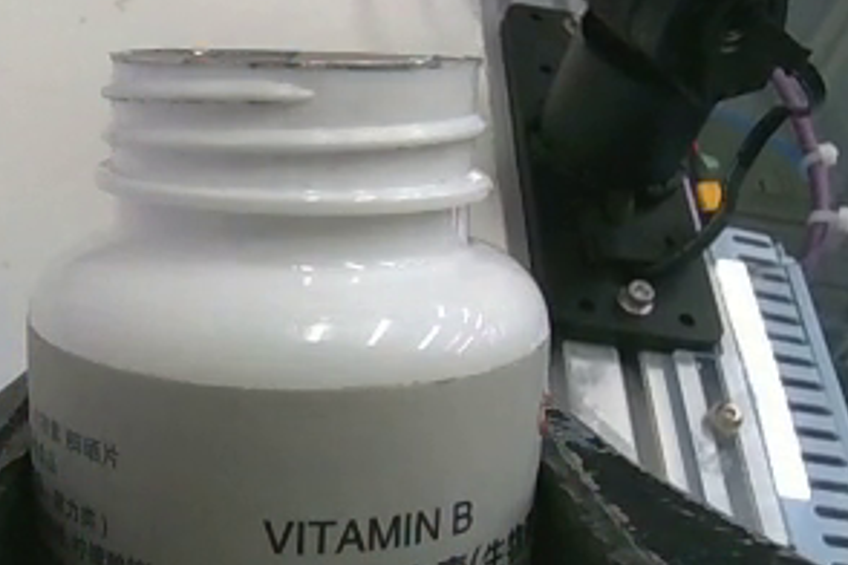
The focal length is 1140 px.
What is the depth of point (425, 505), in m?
0.091
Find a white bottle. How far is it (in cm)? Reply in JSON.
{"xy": [286, 370], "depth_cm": 8.7}
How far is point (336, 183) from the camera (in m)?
0.091
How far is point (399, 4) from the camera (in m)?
0.540
